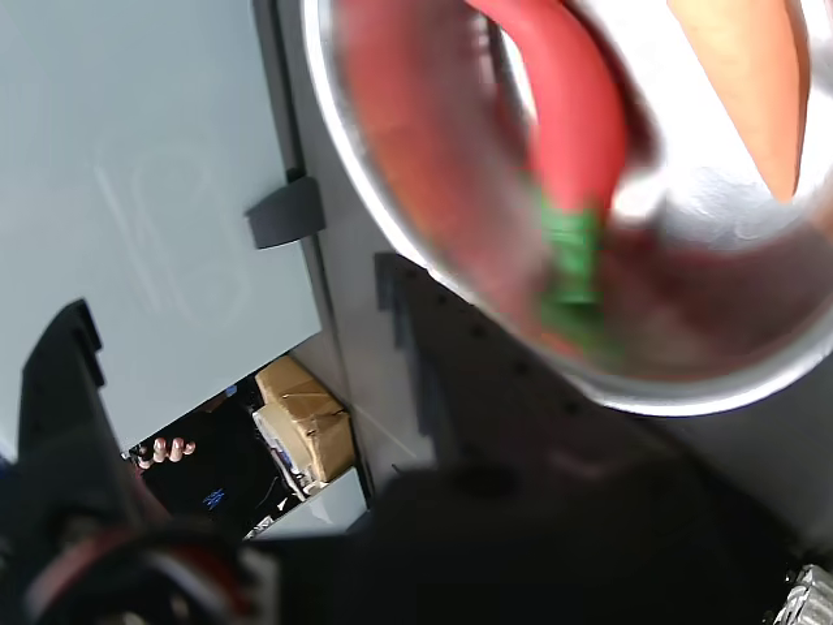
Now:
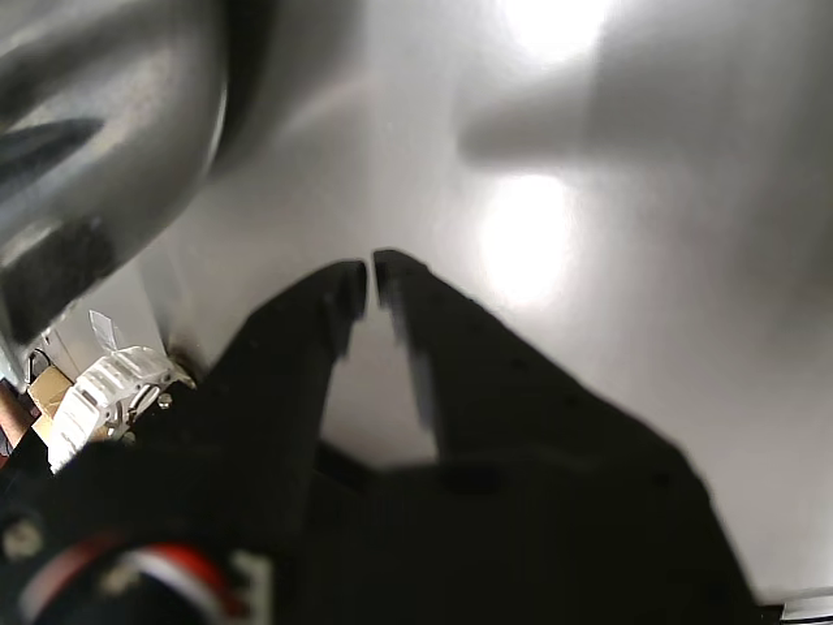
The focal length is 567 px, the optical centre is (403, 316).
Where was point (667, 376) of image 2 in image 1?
out of view
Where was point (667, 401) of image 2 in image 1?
out of view
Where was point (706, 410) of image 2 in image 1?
out of view
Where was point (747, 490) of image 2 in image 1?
out of view
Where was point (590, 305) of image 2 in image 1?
out of view
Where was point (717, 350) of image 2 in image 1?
out of view
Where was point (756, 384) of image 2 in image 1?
out of view
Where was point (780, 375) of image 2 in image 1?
out of view
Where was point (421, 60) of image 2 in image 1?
out of view
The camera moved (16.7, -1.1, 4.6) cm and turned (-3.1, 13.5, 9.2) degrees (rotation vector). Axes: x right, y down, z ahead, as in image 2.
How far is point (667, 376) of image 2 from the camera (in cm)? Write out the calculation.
Same point in image 1: out of view, so can't triangulate
Estimated depth ≈ 14.4 cm
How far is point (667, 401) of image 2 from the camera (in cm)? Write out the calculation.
Same point in image 1: out of view, so can't triangulate
Estimated depth ≈ 14.9 cm
